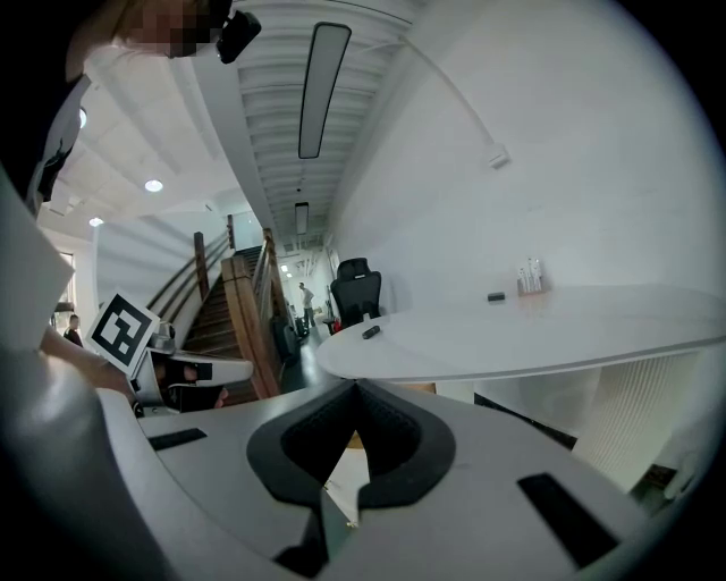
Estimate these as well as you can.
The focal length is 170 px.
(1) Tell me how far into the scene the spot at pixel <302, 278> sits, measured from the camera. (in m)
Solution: 4.41
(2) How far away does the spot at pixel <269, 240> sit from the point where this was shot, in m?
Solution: 2.90
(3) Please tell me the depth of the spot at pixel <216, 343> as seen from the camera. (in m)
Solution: 1.72
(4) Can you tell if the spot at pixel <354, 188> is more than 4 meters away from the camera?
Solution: no
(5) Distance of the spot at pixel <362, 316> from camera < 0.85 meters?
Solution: no
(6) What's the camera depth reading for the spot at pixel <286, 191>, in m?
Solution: 2.26
